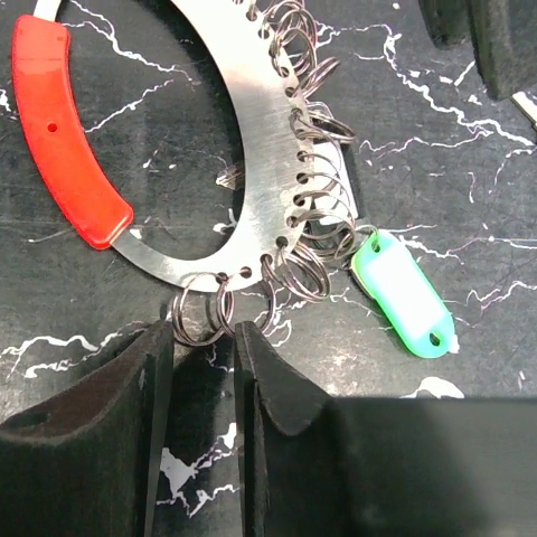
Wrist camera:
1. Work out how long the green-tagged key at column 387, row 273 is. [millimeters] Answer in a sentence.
It comes to about 48 mm.
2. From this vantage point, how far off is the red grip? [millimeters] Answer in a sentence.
Its depth is about 150 mm.
